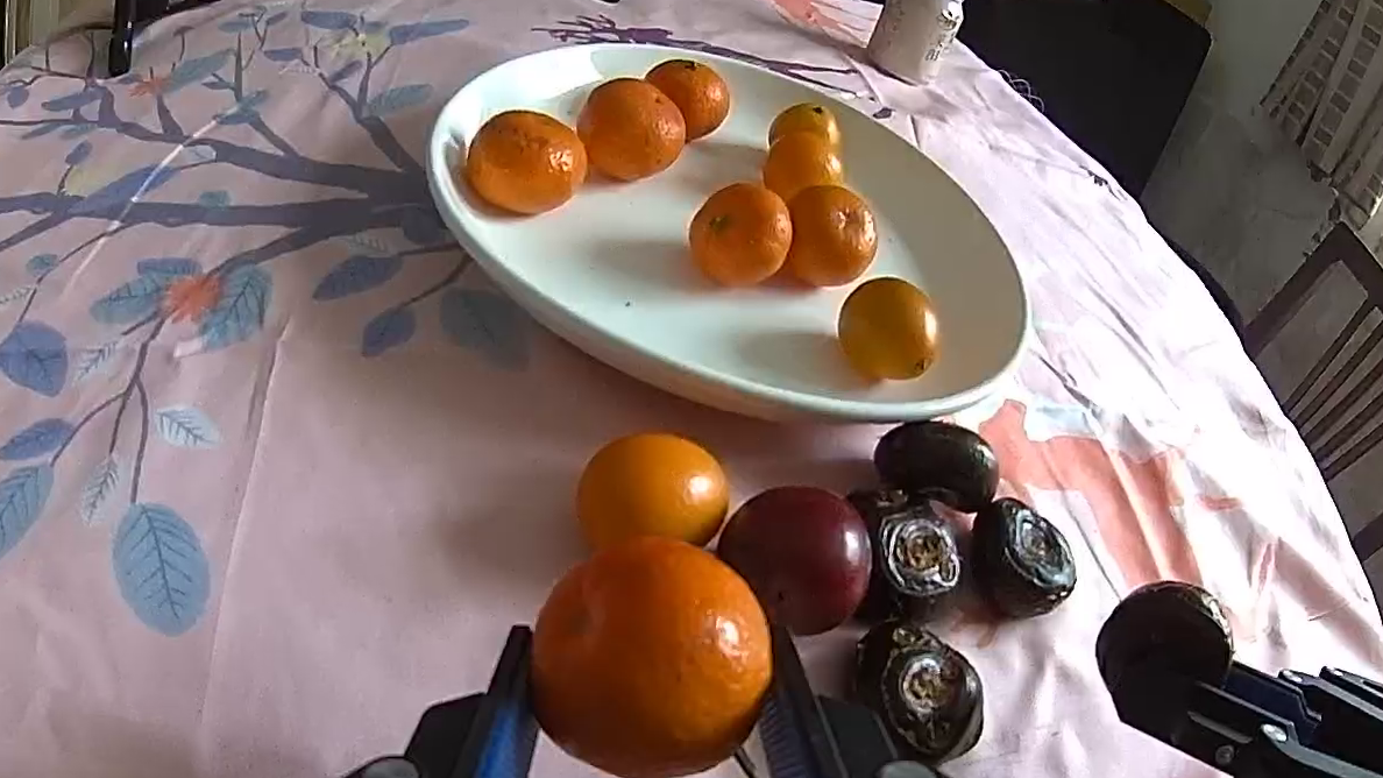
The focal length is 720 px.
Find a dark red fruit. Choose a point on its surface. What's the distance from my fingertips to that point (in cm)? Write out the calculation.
Where the fingertips would meet: pixel (645, 647), depth ≈ 13.1 cm
Dark red fruit: pixel (798, 544), depth ≈ 17.2 cm
Forward = object depth − fingertip depth = 17.2 − 13.1 = 4.1 cm
Right of the fingertips ≈ 3.7 cm
Down from the fingertips ≈ -1.4 cm
Total distance = √(forward² + right² + down²) = √(4.1² + 3.7² + (-1.4)²) = 5.7 cm
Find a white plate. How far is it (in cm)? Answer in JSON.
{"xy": [603, 270], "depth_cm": 25.5}
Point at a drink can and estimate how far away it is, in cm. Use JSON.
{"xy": [921, 19], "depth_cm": 46.5}
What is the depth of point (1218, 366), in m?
0.345
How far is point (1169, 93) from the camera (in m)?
1.112
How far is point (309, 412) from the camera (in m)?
0.199
